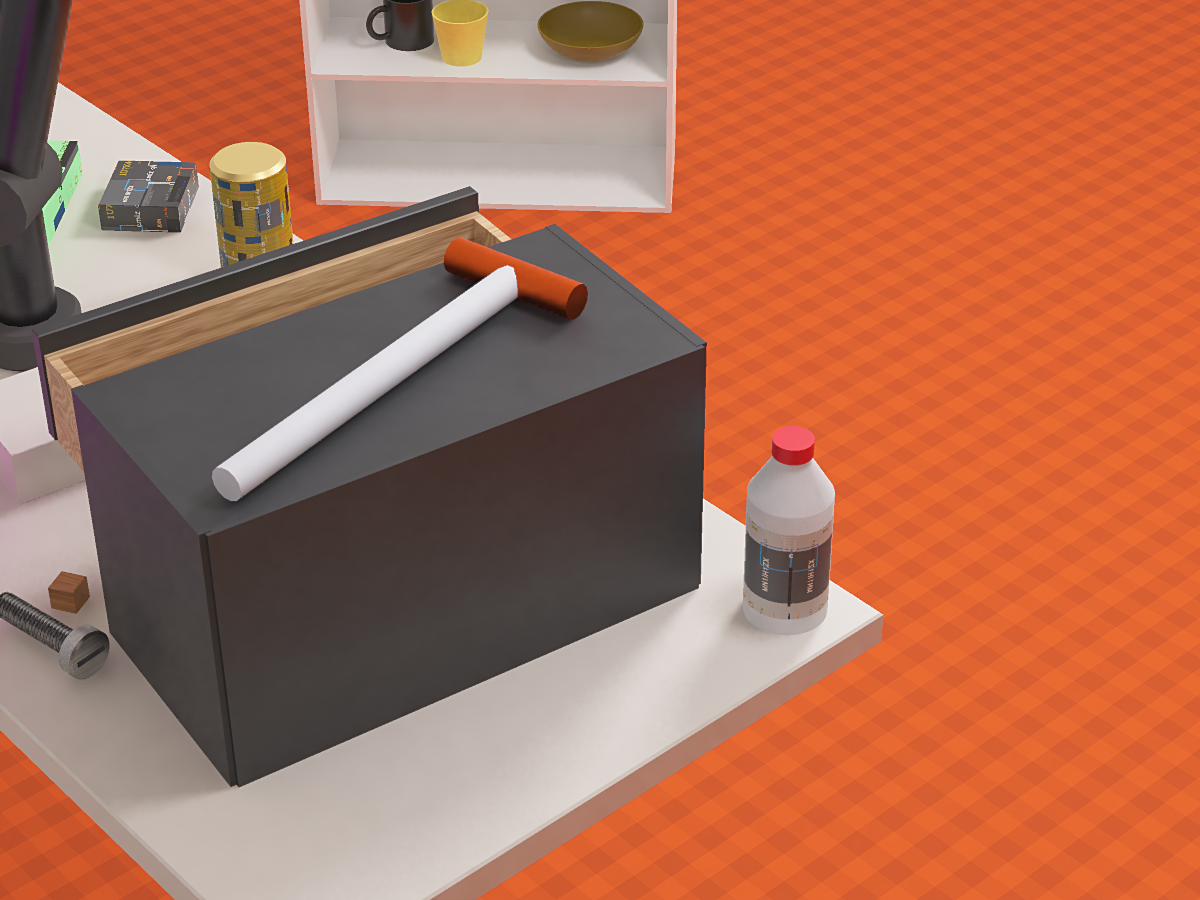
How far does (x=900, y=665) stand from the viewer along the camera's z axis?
298.7 cm

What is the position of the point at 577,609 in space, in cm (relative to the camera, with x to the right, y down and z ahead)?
(-1.6, 11.5, 178.5)

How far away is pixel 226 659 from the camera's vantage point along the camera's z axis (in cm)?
161.4

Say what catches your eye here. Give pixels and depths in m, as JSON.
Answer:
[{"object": "hammer", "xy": [404, 357], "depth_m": 1.676}, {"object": "can", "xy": [250, 201], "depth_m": 2.127}]

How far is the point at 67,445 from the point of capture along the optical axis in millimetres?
1796

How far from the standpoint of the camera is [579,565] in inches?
69.40

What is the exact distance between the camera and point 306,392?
168.1 cm

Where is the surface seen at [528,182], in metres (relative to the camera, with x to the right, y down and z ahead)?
(-0.114, -0.426, 3.925)

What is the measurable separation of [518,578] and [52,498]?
434mm

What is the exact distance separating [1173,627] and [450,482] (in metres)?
1.622

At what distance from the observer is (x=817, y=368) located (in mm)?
3508

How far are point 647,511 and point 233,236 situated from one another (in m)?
0.565

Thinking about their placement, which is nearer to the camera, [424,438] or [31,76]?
[424,438]

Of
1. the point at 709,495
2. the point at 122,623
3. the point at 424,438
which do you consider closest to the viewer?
the point at 424,438

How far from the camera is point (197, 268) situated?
7.297 feet

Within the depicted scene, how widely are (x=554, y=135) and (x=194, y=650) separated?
2.467 m

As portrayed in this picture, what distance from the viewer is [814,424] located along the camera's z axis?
3.397 m

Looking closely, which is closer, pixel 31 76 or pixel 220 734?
pixel 220 734
